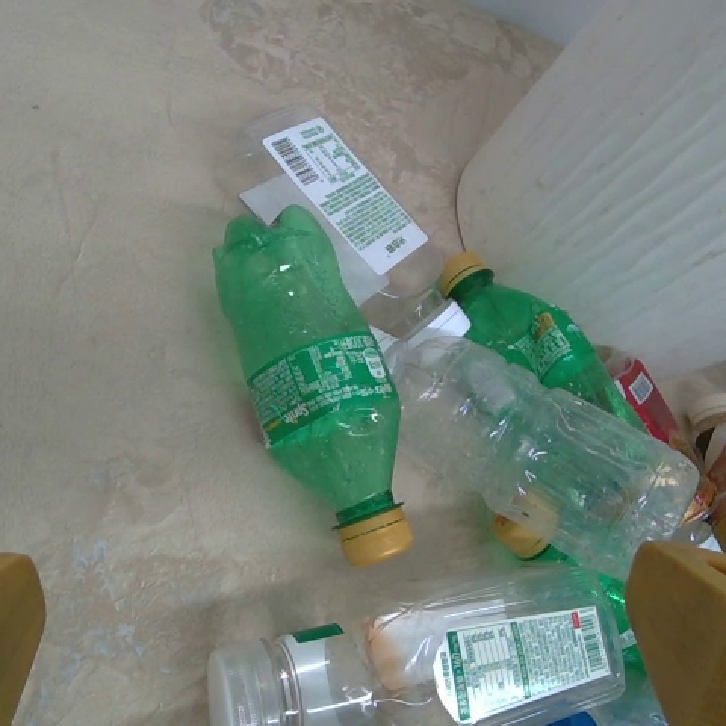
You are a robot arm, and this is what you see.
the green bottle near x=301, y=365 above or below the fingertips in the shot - Above.
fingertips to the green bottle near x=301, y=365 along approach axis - 14.5 cm.
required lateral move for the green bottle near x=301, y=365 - Left.
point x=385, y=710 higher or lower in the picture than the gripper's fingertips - Lower.
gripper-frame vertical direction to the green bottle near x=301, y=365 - Down.
